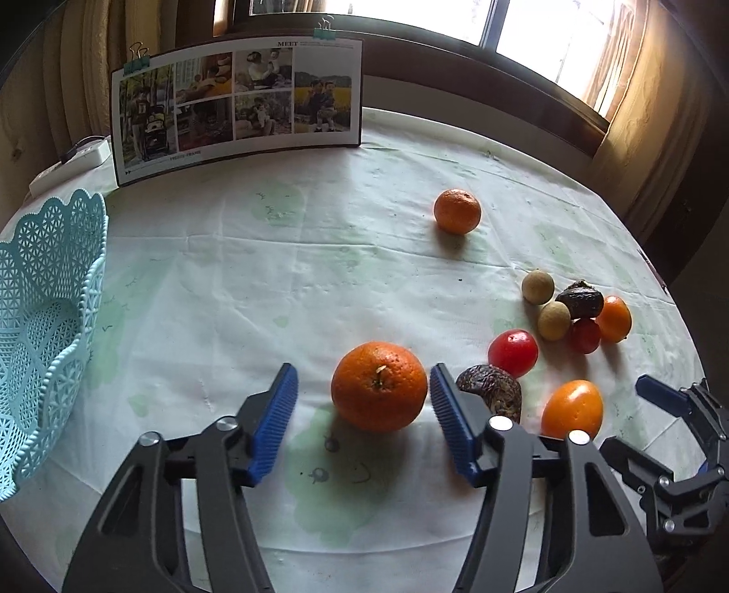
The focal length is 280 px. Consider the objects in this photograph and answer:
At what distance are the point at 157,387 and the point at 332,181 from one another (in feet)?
0.70

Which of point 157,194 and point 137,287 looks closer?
point 137,287

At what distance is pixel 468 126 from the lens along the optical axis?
59.6 cm

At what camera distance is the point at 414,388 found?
0.10 meters

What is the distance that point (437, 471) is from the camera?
107mm

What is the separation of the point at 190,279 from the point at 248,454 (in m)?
0.12

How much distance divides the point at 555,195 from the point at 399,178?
293 millimetres

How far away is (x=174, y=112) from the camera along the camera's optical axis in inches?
7.64

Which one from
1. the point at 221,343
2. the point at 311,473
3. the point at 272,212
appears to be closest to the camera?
the point at 311,473

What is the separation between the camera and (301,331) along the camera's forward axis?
0.465 ft

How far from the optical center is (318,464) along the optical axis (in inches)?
4.06

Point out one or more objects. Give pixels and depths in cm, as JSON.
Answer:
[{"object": "large tangerine", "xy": [379, 386], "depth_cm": 9.8}, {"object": "pale green-print tablecloth", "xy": [318, 255], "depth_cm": 17.8}]

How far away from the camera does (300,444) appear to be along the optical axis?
0.11 m

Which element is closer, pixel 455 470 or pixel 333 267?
pixel 455 470

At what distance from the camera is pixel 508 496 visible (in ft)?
0.15

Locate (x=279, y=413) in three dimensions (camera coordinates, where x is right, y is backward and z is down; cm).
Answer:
(-2.9, -9.1, 4.0)

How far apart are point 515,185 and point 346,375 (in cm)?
36.2

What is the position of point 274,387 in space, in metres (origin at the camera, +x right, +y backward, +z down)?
(-0.032, -0.095, 0.032)
